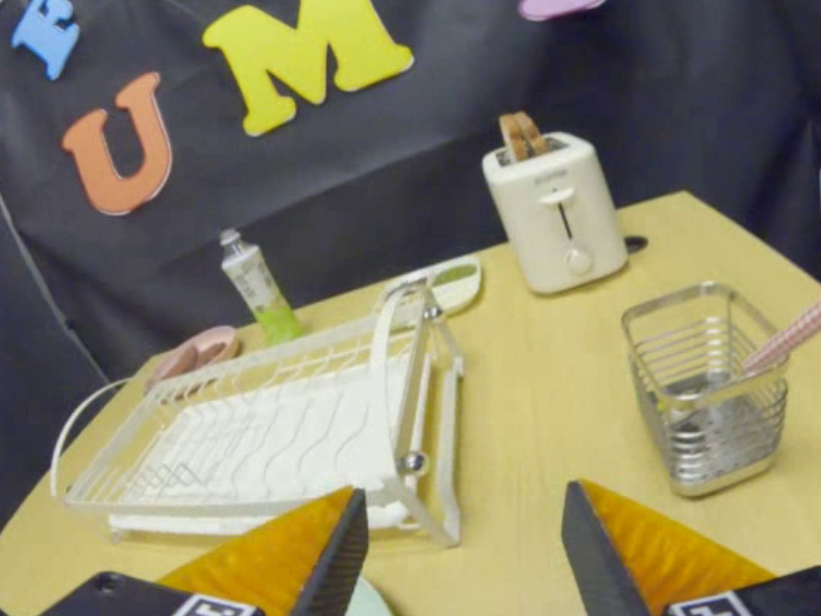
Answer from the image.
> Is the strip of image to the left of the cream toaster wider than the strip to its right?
Yes
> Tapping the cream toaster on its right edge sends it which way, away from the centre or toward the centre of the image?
Toward the centre
